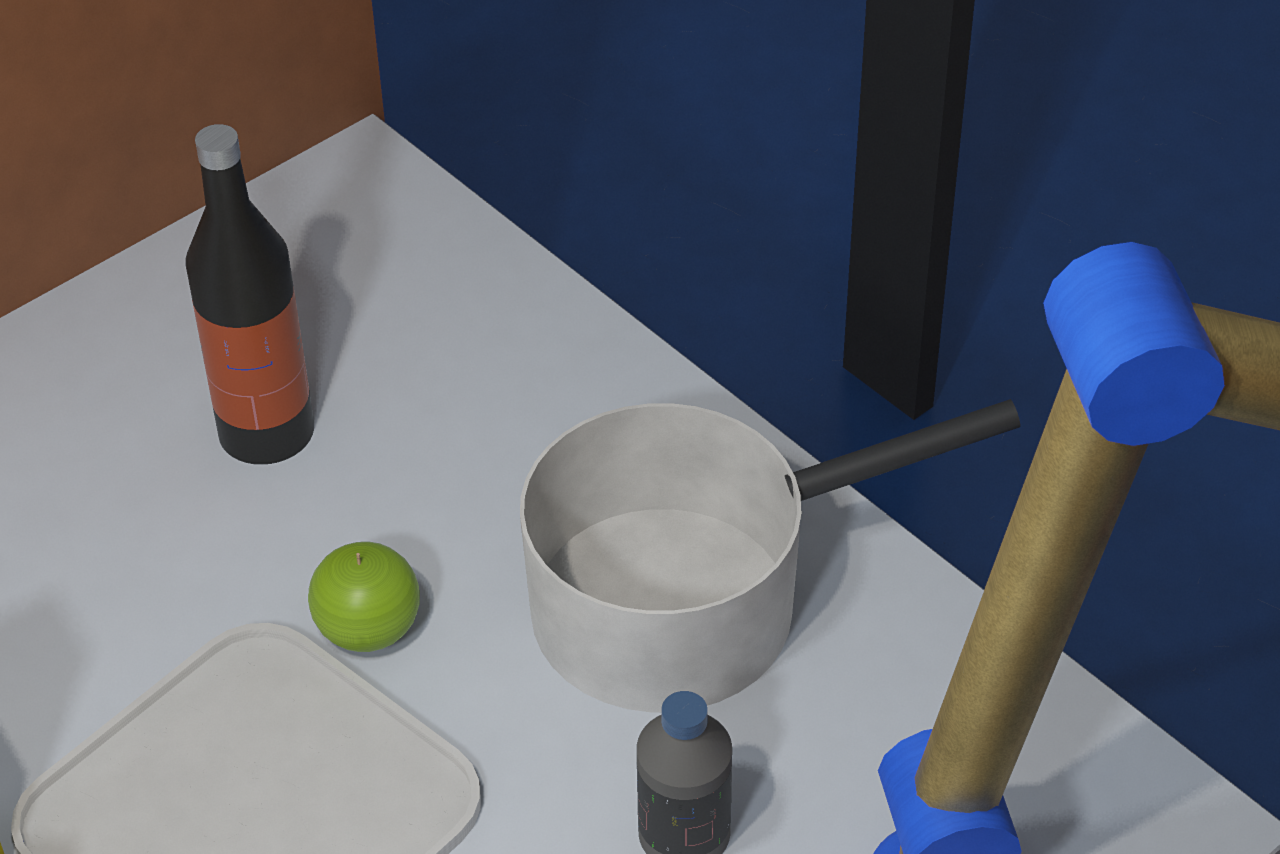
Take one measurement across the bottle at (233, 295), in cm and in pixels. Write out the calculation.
True size: about 7.4 cm
Edges: (193, 303), (292, 284)
Size in pixels = sqrt((292 - 193)^2 + (303 - 284)^2) = 101 px
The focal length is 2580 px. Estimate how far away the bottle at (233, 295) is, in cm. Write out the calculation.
Distance from the camera = focal length * true size / size in pixels = 2580 * 7.4 / 101 = 189.0 cm
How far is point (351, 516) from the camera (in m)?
1.982
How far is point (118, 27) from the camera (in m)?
2.049
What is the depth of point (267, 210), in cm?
222.4
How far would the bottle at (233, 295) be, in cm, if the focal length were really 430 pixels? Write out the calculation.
Distance from the camera = focal length * true size / size in pixels = 430 * 7.4 / 101 = 31.5 cm
